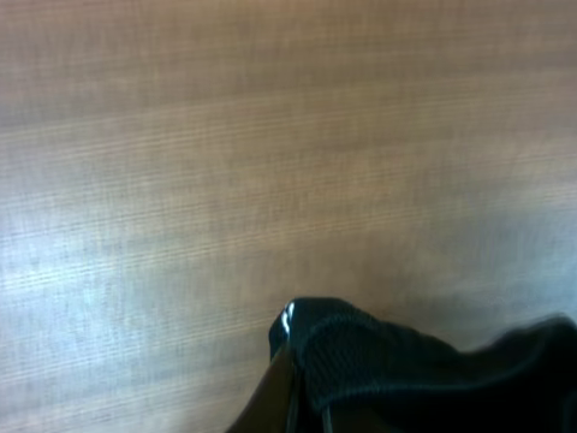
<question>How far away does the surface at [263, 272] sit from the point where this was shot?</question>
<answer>I'd estimate 8.0in.</answer>
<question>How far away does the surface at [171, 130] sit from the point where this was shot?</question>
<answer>I'd estimate 8.4in.</answer>
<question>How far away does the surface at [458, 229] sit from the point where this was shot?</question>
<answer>I'd estimate 8.2in.</answer>
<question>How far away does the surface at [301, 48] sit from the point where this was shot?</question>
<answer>I'd estimate 8.7in.</answer>
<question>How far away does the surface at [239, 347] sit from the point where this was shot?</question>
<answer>I'd estimate 7.8in.</answer>
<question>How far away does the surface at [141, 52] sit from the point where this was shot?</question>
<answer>I'd estimate 8.7in.</answer>
